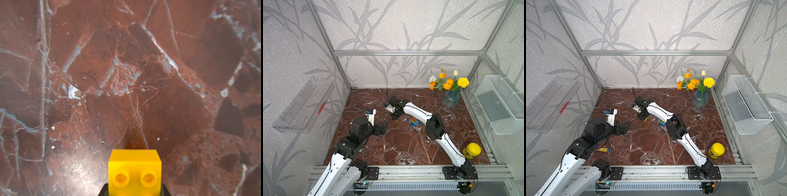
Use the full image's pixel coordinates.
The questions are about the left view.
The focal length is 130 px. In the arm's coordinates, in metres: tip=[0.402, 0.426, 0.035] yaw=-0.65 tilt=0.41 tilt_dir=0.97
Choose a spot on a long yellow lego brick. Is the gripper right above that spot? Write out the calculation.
Long yellow lego brick: at (135, 178)
Where the gripper would land: (134, 189)
Offset right in the picture ~ 0.001 m
Offset up in the picture ~ 0.016 m
Picture right, in the arm's axes = (cos(yaw), sin(yaw)) = (cos(-0.65), sin(-0.65)) = (0.796, -0.605)
Picture up, in the arm's axes = (-sin(yaw), cos(yaw)) = (0.605, 0.796)
Move = offset right * picture right + offset up * picture up = 0.001 * (0.796, -0.605) + 0.016 * (0.605, 0.796) = (0.010, 0.012) m
Goal = tip + move = (0.402, 0.426) + (0.010, 0.012) = (0.412, 0.438) m
Length of the move = sqrt(0.010**2 + 0.012**2) = 0.016 m
Lined up (within 0.02 m)? 0.016 < 0.02, so yes
